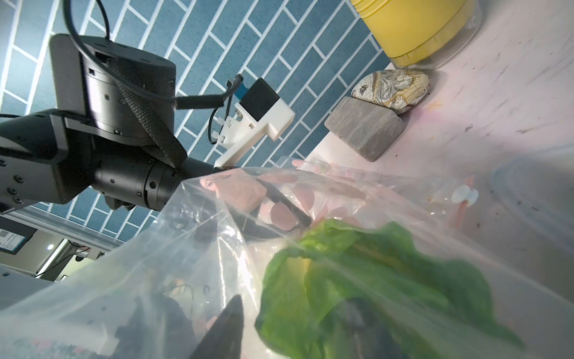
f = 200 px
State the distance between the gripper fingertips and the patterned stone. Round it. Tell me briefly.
30 cm in a straight line.

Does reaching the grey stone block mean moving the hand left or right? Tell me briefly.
Looks like right.

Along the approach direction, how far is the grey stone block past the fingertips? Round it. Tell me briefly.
Roughly 24 cm.

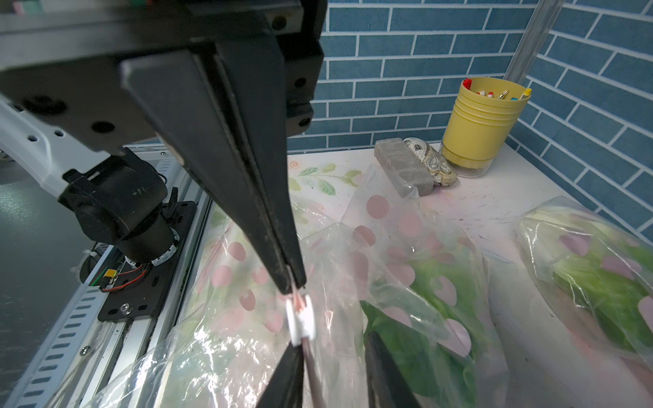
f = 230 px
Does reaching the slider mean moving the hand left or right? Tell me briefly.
Looks like left.

